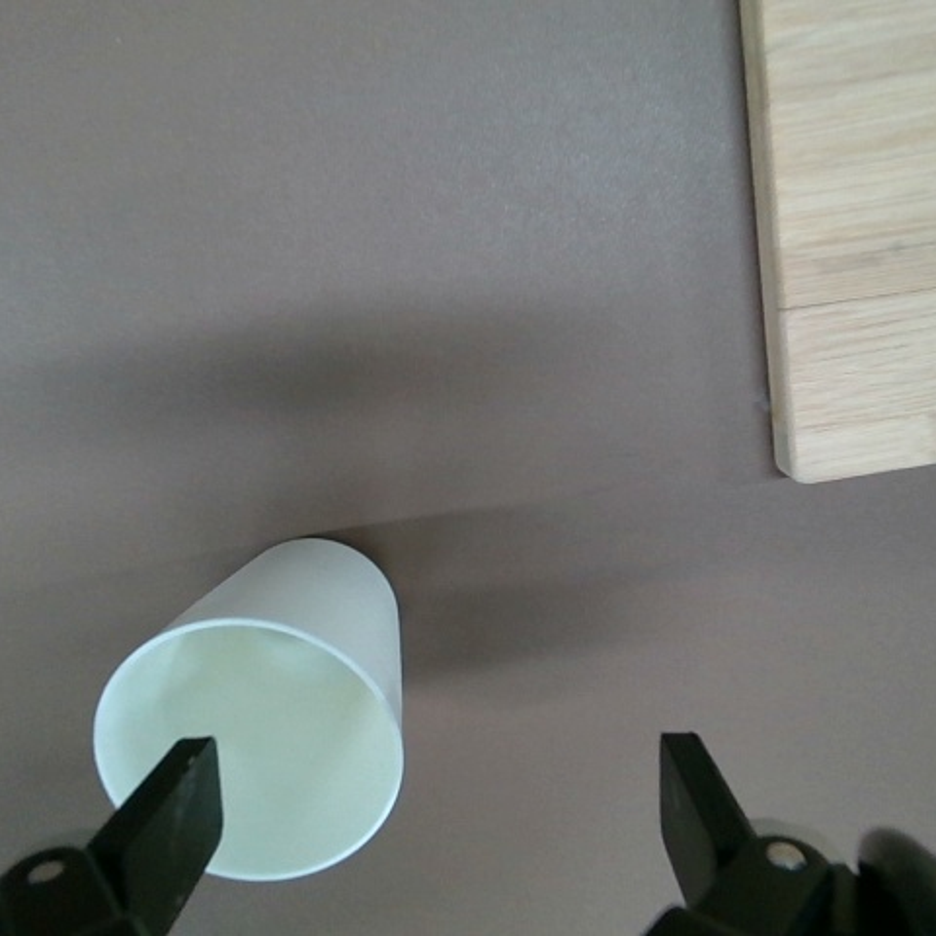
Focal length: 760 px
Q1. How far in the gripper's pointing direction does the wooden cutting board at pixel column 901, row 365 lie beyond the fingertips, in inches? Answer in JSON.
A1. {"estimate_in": 2.8}

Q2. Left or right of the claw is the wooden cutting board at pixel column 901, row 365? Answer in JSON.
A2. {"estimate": "right"}

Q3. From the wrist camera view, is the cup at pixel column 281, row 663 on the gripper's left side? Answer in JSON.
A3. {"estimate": true}

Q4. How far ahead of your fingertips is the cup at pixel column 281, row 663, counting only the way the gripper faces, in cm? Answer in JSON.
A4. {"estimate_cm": 9.1}

